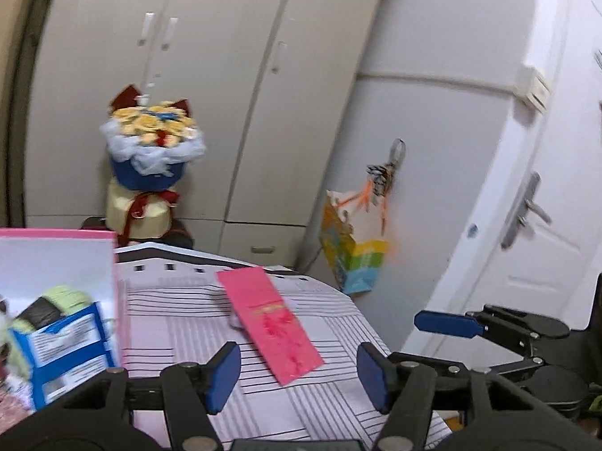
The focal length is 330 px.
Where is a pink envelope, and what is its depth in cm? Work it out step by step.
Pixel: (273, 325)
Edges: (235, 269), (303, 375)
Size in pixels = sqrt((303 - 235)**2 + (375 - 269)**2) = 126 px
Real size ~ 17.8 cm
Depth = focal length * real size / size in pixels = 330 * 17.8 / 126 = 46.6 cm
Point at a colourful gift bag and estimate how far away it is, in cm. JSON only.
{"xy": [351, 254], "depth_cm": 87.4}
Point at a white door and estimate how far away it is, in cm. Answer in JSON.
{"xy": [559, 196], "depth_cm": 74.6}
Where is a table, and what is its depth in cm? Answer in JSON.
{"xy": [328, 406], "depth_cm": 38.8}
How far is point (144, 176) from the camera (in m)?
0.70
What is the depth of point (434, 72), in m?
0.76
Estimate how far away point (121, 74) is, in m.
0.73
